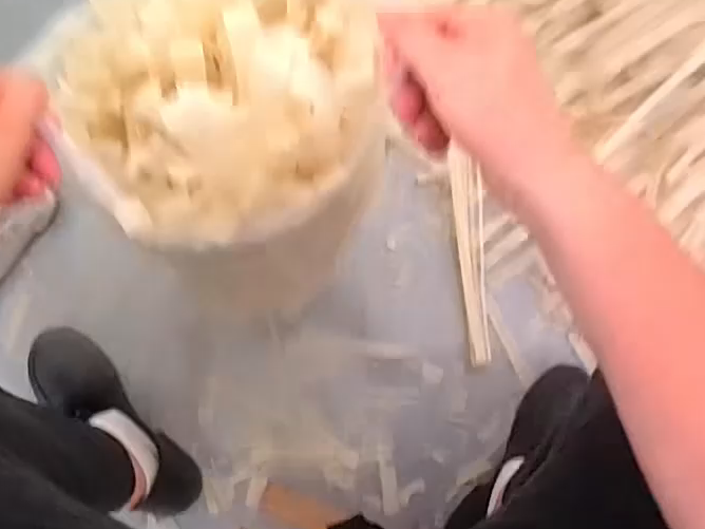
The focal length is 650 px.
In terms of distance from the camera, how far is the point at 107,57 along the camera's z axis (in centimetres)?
35.9

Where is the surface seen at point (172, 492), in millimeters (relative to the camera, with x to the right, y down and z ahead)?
(-182, 231, 614)

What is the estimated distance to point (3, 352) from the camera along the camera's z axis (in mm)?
680

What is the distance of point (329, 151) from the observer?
338 mm

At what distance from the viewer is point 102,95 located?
0.368 metres

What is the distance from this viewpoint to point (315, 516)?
662 mm

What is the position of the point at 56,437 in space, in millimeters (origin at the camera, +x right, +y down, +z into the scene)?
(-237, 135, 467)

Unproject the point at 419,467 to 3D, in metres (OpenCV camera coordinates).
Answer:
(0.077, 0.223, 0.695)

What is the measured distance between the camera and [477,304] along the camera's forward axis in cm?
73.8

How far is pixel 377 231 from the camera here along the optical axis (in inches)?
29.19

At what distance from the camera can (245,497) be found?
66.7 cm

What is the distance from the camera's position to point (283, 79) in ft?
1.045
